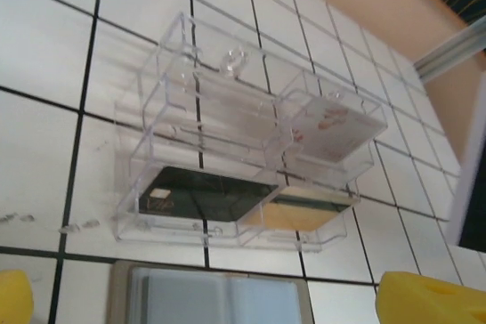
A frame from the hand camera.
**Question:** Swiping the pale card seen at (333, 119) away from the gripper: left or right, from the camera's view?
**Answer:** right

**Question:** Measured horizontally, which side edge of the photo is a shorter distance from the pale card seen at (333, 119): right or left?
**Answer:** right

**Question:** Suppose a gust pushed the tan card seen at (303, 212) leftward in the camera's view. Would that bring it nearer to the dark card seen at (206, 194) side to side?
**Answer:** yes

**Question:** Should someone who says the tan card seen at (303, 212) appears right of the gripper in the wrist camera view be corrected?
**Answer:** no

